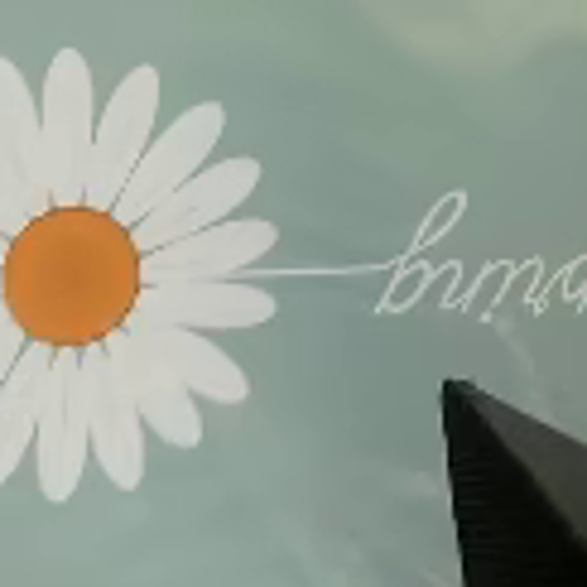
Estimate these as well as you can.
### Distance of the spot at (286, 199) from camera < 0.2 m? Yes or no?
No

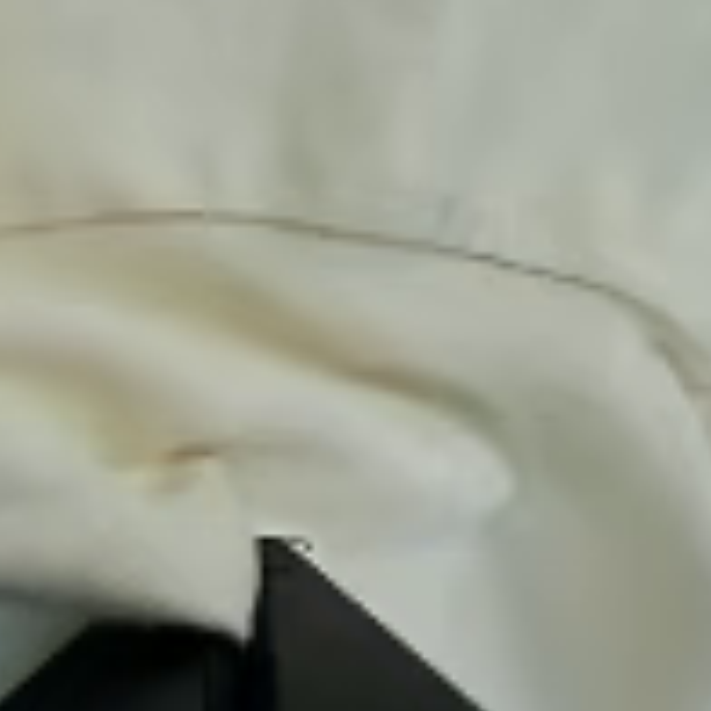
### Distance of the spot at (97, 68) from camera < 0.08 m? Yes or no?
No

